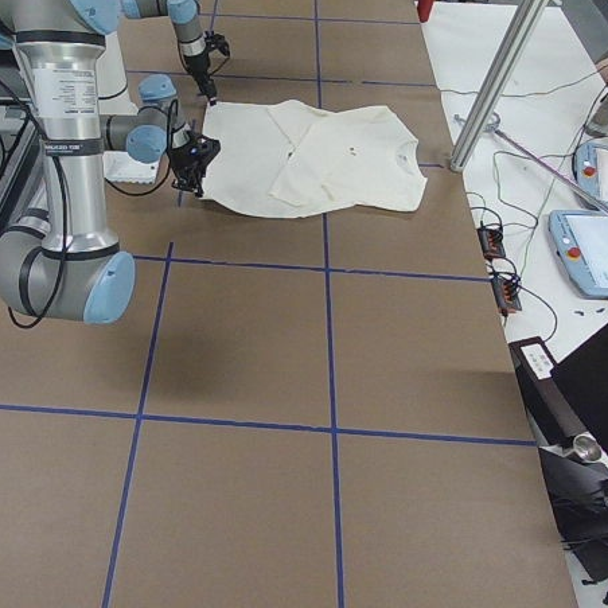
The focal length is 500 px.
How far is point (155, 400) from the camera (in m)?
1.043
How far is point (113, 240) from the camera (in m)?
0.763
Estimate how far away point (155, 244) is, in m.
1.283
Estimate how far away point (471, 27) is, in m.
2.108
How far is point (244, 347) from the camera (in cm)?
111.4
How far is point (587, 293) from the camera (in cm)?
130.0
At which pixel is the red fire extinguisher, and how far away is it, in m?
(427, 2), 2.058 m
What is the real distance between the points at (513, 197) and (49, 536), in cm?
152.4
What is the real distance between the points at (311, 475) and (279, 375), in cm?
21.2
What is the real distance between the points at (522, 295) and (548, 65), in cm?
118.2
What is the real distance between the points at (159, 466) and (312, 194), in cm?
81.2
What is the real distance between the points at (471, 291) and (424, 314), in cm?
14.1
